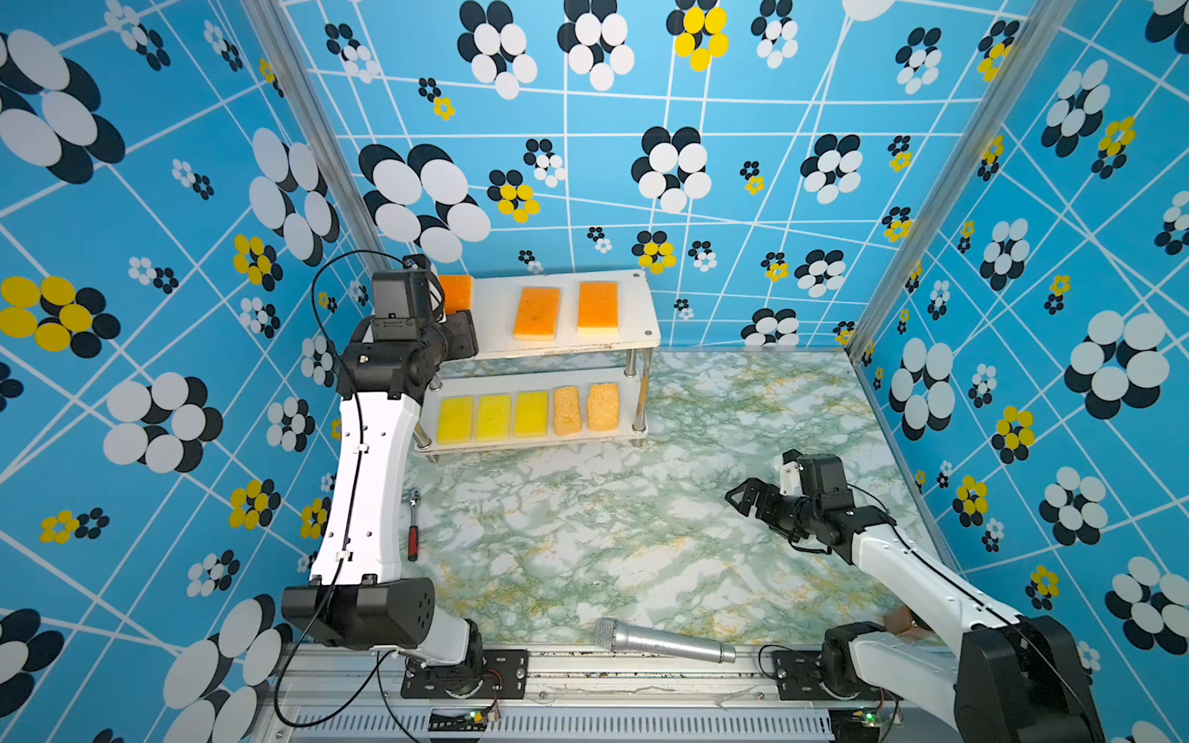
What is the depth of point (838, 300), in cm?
114.8
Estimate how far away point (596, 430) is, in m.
0.993
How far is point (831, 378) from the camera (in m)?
1.160
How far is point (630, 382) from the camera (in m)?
1.074
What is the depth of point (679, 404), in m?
1.119
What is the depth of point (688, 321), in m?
1.201
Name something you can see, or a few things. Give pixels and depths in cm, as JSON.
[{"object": "red handled wrench", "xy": [413, 530], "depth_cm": 90.5}]
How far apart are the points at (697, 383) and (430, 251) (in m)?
0.710
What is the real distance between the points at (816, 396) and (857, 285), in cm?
28.5
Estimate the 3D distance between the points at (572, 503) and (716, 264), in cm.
64.0
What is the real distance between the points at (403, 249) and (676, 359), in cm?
71.2
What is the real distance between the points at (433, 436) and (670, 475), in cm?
51.6
